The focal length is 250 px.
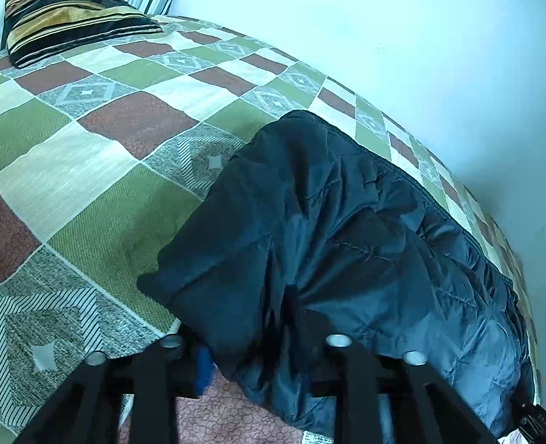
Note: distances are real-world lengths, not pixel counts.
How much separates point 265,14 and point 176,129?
2.128ft

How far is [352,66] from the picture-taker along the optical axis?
0.642m

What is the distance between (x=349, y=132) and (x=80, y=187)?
0.458 meters

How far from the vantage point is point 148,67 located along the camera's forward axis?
1.097ft

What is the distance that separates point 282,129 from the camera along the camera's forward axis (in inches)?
7.93

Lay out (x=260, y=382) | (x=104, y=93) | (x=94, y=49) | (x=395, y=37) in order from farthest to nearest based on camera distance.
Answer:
1. (x=395, y=37)
2. (x=94, y=49)
3. (x=104, y=93)
4. (x=260, y=382)

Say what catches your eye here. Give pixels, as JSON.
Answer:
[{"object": "quilted jacket", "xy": [360, 253]}]

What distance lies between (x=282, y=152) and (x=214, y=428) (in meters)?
0.188

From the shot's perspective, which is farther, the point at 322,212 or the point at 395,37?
the point at 395,37

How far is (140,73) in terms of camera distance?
31.4 cm

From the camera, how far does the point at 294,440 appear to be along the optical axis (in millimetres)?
115

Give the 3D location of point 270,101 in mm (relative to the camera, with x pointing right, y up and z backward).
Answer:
(-2, 206, -407)

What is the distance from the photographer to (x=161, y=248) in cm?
16.2

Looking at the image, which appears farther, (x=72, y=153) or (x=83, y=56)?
(x=83, y=56)

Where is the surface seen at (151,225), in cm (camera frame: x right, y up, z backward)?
(-8.7, -0.2, -17.0)

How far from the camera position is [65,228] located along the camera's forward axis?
0.432 ft

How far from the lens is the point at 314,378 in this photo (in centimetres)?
6.4

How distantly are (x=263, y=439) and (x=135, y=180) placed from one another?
8.24 inches
